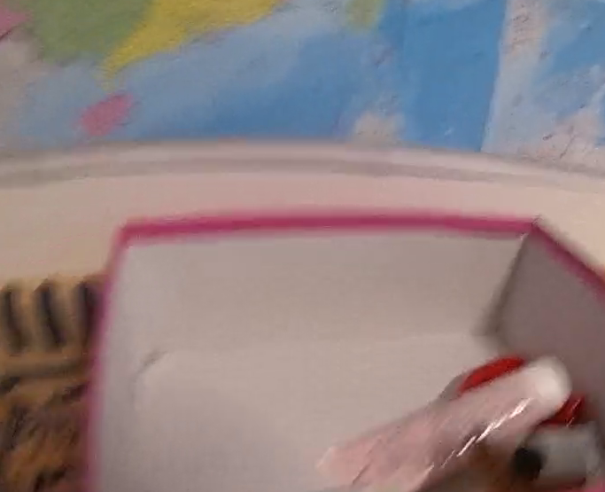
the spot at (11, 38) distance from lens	0.308 m
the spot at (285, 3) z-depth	0.336 m
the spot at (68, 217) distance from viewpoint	0.363 m
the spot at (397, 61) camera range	0.364 m
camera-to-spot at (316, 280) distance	0.368 m
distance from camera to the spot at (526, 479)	0.231 m
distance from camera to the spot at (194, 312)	0.357 m
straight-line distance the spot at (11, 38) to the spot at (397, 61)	0.260 m
